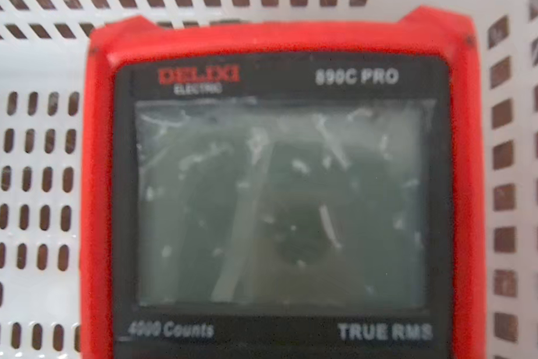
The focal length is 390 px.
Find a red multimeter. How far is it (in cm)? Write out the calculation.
Location: (284, 196)
Opposite edges: (82, 289), (484, 286)
Apparent span = √((484 - 82)² + (289 - 286)²) = 402 px
Real span ≈ 7.4 cm
Distance = focal length · real span / apparent span = 390 · 7.4 / 402 = 7.2 cm
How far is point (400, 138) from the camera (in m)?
0.073
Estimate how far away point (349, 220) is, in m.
0.073
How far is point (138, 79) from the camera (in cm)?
7.5
